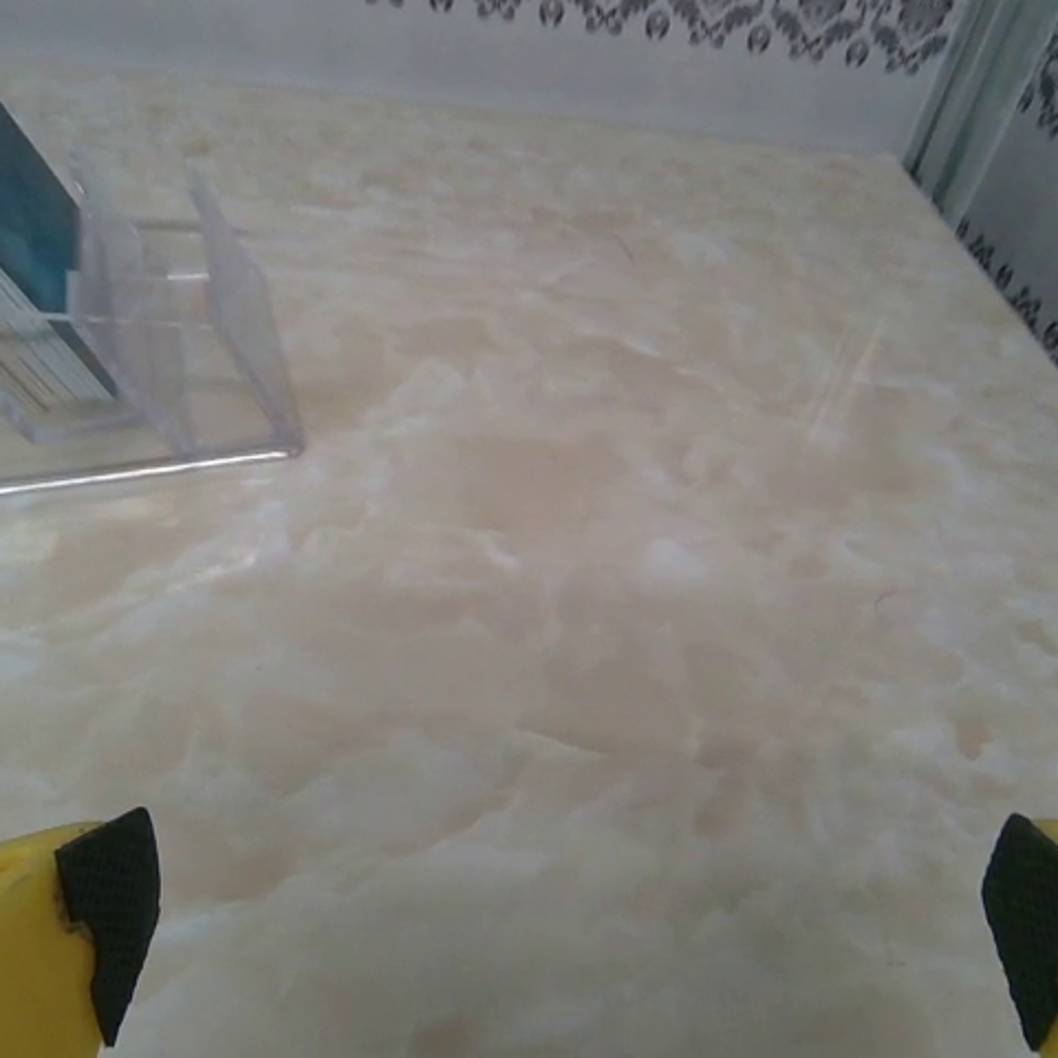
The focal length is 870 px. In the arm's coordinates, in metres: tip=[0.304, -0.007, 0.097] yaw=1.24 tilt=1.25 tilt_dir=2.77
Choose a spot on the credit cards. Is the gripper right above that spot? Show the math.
Credit cards: at (1, 254)
Where the gripper would land: below the picture
Offset right in the picture ~ -0.134 m
Offset up in the picture ~ 0.154 m
Picture right, in the arm's axes = (cos(yaw), sin(yaw)) = (cos(1.24), sin(1.24)) = (0.325, 0.946)
Picture up, in the arm's axes = (-sin(yaw), cos(yaw)) = (-0.946, 0.325)
Move = offset right * picture right + offset up * picture up = -0.134 * (0.325, 0.946) + 0.154 * (-0.946, 0.325) = (-0.189, -0.077) m
Target = tip + move = (0.304, -0.007) + (-0.189, -0.077) = (0.115, -0.084) m
Distance to move = sqrt((-0.189)**2 + (-0.077)**2) = 0.204 m
Lined up (within 0.02 m)? 0.204 >= 0.02, so no
